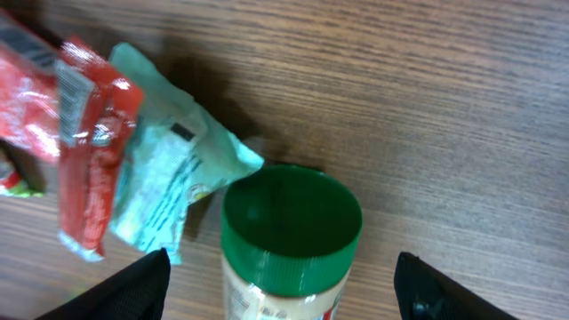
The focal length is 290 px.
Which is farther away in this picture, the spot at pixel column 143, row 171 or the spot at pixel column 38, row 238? the spot at pixel column 38, row 238
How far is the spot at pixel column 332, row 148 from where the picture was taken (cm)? About 15.5 centimetres.
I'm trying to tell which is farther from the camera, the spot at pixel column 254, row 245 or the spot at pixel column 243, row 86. The spot at pixel column 243, row 86 is further.
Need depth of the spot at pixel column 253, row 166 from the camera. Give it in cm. It's about 14.0 centimetres away.
